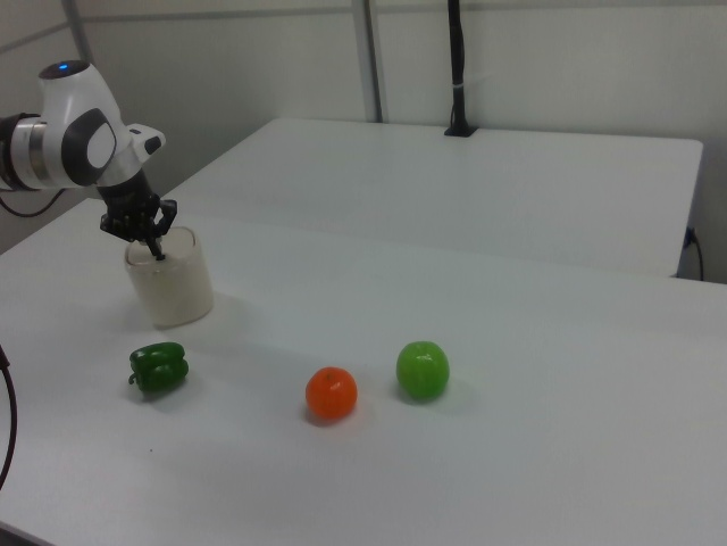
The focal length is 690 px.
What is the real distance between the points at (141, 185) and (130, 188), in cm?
2.1
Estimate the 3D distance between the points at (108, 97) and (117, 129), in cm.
4.8
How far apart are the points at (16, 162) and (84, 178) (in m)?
0.086
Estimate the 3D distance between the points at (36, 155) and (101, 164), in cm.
8.0
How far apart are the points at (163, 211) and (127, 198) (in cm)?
7.8
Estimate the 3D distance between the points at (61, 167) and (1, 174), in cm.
9.0
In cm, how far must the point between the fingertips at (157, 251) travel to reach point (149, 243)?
3.2
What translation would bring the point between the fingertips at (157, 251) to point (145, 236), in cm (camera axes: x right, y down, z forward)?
-0.7, -2.6, -4.1
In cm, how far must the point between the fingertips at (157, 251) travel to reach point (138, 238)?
4.9
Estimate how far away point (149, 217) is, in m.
1.137
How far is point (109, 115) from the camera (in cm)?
98.1
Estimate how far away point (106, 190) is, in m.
1.059
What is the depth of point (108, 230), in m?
1.139
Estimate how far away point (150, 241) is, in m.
1.180
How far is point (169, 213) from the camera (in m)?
1.138
